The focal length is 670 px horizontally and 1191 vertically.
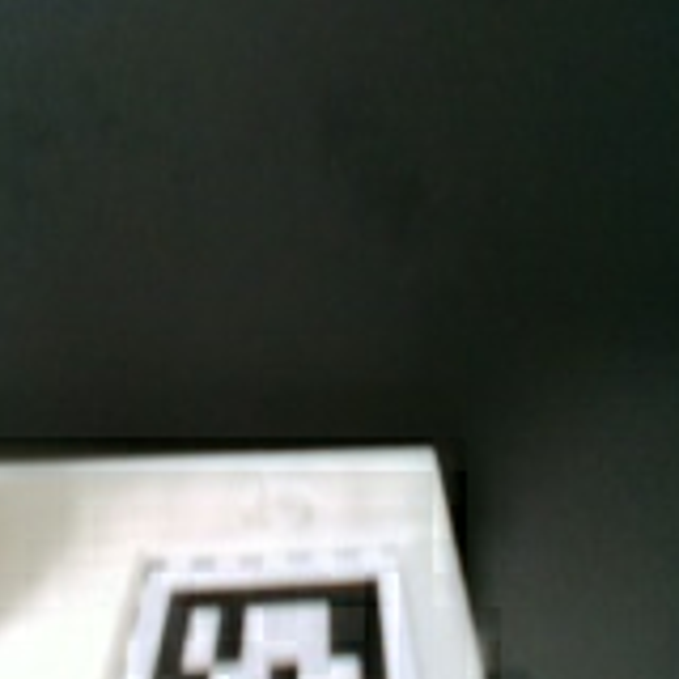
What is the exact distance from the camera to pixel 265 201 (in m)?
0.087

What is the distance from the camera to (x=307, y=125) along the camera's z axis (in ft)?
0.281

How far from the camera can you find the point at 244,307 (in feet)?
0.292

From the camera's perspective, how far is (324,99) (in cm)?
8.5

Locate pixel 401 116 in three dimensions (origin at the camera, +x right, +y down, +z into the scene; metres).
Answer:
(0.008, -0.016, 0.086)

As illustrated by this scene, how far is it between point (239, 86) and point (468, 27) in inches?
1.14

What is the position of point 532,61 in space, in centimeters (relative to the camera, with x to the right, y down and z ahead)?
(2.4, -2.0, 8.5)

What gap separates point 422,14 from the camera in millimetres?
84

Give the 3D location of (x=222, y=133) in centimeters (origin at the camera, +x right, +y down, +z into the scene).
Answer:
(-1.5, -1.5, 8.6)

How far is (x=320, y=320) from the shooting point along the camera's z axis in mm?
90

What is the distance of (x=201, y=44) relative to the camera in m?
0.084

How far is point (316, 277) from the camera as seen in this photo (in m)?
0.089

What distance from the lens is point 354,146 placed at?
0.086 m
